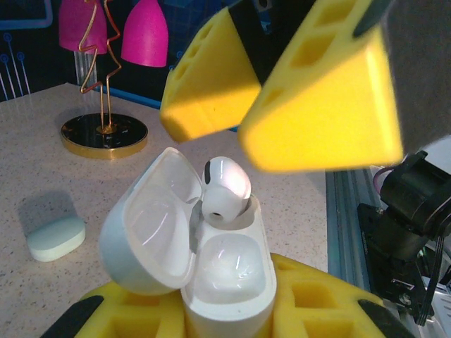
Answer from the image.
Q1. I'd like the distance from the camera to the charging case. Give it in centimeters. Answer in a sentence.
A1. The charging case lies at roughly 5.5 cm from the camera.

Q2. Now find how far the charging case seen at (160, 249) is from the earbud seen at (226, 183). Give it in centimeters. Answer in a sentence.
A2. distance from the earbud seen at (226, 183) to the charging case seen at (160, 249) is roughly 3.5 cm

Q3. How wide is the earbud, so I know how far to open the claw in centimeters? Tell me briefly.
A3. The true width of the earbud is 1.5 cm.

Q4. Compute the depth of the earbud in camera coordinates. Give it in centimeters. Tell me briefly.
A4. Measured from the camera, the earbud is 8.4 cm away.

